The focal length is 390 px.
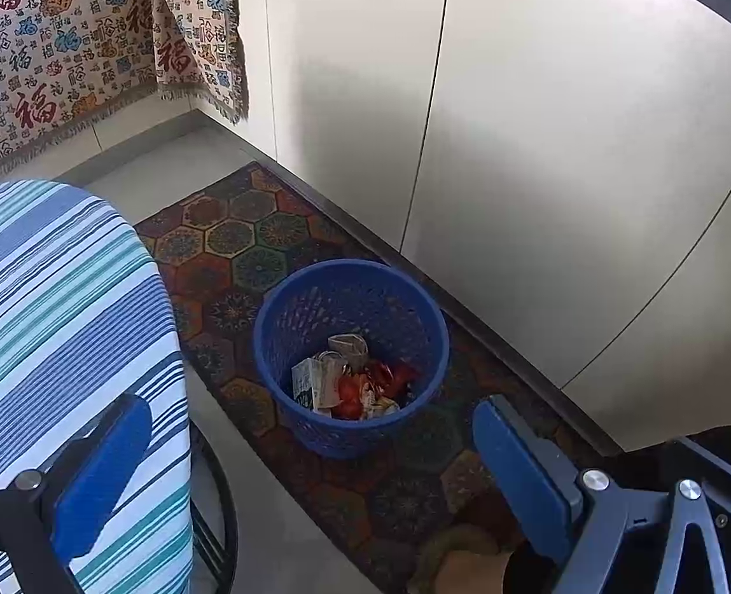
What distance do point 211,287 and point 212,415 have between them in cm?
29.5

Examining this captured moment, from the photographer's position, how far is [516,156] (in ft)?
1.582

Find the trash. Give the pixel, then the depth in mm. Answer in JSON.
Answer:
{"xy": [350, 382], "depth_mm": 656}

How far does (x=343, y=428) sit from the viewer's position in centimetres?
45.0

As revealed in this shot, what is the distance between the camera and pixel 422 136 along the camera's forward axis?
0.580 m

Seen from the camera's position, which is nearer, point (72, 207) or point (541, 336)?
point (72, 207)

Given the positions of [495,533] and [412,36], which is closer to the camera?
[412,36]

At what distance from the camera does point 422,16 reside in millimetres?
432

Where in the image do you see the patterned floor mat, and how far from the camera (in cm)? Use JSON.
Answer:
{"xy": [255, 248], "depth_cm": 90.1}

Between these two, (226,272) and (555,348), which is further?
(226,272)

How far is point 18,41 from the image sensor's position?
0.488m

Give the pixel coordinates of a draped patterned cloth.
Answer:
(0, 51)

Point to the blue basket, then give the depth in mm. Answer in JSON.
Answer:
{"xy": [350, 350], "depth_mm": 686}

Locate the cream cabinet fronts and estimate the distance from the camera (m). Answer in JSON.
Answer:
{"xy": [541, 109], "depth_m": 0.411}

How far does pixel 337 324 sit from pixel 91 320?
0.455 metres

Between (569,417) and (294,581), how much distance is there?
0.597 m

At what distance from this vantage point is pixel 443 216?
25.85 inches

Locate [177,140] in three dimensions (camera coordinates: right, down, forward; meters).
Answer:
(-0.626, -0.534, 1.124)

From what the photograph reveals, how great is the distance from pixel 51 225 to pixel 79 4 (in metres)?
0.813

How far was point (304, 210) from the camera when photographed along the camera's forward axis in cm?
99.4

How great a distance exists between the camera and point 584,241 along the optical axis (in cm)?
47.5

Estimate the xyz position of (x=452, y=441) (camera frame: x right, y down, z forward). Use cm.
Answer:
(17.2, 27.5, 69.8)
